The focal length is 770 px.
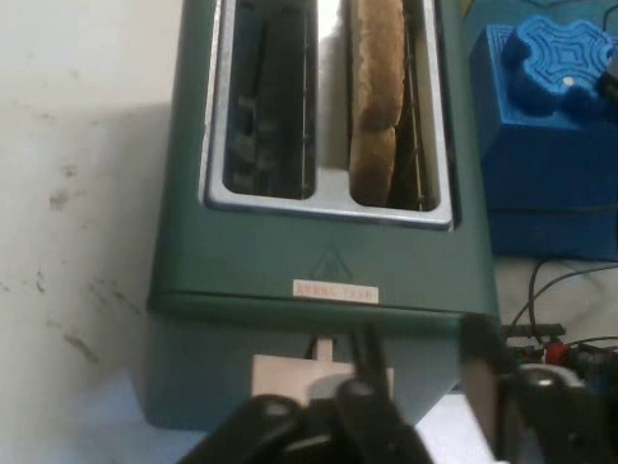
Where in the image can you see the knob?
[317, 376]

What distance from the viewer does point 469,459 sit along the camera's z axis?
407mm

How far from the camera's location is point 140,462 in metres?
0.38

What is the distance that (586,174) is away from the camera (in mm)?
950

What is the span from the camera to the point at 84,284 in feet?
1.37

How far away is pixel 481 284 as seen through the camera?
279 mm

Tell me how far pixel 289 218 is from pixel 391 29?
0.07m

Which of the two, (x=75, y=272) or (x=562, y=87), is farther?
(x=562, y=87)

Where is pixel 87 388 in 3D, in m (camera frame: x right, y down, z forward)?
(-0.113, 0.079, 0.390)

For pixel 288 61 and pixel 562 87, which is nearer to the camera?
pixel 288 61

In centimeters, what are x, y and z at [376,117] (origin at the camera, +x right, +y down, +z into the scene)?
(2.4, -4.0, 27.1)

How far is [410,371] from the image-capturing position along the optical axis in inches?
11.78

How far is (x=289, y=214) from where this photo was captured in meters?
0.28

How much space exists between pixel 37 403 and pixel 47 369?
0.02 m

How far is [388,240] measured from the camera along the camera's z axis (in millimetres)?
279

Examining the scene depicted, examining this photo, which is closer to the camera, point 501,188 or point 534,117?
point 534,117

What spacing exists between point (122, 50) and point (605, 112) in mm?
593

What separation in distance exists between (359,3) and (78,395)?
24.1 cm
